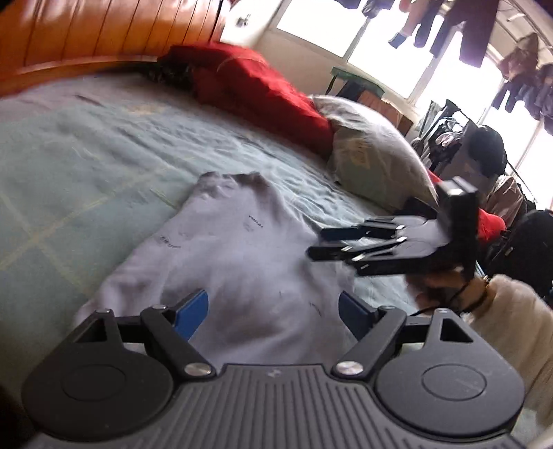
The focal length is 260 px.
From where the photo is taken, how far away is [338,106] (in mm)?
902

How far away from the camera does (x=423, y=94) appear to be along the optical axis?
76.95 inches

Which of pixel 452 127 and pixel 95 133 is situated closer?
pixel 95 133

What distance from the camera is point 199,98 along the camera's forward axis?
71.4 centimetres

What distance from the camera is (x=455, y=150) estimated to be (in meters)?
1.49

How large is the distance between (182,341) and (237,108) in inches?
31.09

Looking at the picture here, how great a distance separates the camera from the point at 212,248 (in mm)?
220

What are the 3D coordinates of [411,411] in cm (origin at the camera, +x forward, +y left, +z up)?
(4.2, -3.1, -4.0)

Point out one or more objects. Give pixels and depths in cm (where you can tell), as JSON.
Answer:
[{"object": "garment", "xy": [238, 263], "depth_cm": 22.3}, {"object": "fluffy white sleeve", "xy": [511, 321]}, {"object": "grey pillow", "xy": [374, 152], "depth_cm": 68.6}, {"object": "bed", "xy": [87, 155], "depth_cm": 26.0}]

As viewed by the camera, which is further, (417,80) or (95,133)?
(417,80)

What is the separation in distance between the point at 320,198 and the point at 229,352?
0.40 m

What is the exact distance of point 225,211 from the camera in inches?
10.91

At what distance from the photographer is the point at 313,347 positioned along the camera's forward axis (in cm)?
19.4

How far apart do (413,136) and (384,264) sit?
216.3 centimetres

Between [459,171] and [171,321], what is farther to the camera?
[459,171]

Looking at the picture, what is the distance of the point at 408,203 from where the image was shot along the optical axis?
0.67m

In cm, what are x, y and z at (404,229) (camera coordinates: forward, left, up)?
(29.0, -16.0, 0.5)

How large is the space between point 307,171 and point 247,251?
0.42 metres
